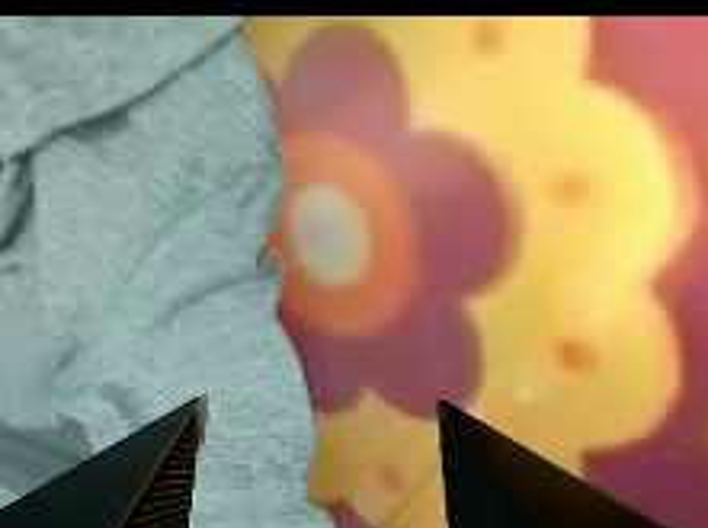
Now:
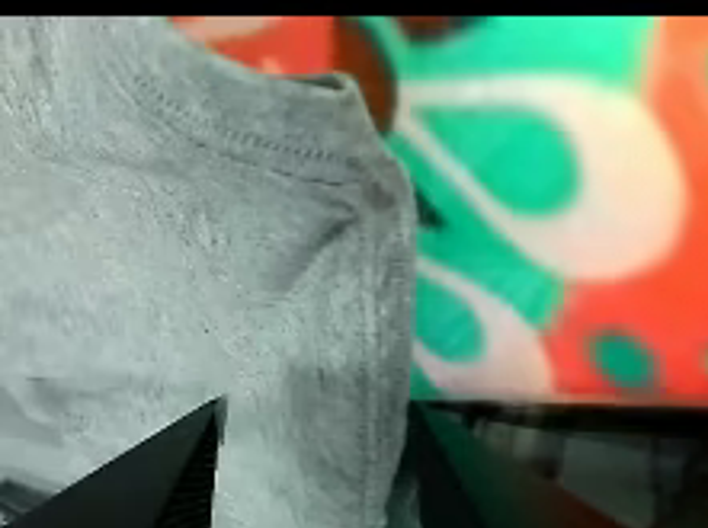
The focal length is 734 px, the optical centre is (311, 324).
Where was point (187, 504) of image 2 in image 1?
on the gripper
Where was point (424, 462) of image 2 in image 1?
on the gripper
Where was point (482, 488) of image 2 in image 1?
on the gripper
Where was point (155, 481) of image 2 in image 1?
on the gripper
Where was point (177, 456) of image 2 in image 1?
on the gripper
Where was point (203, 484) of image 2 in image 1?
on the gripper
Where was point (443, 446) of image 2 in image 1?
on the gripper
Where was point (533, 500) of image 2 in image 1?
on the gripper
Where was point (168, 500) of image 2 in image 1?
on the gripper
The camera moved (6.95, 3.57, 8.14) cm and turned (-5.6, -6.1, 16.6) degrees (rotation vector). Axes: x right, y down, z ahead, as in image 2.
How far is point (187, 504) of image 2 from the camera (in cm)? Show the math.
Match in image 1: it moves with the camera, so can't triangulate
Depth ≈ 16.2 cm
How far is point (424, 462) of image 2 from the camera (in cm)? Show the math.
Match in image 1: it moves with the camera, so can't triangulate
Depth ≈ 18.5 cm
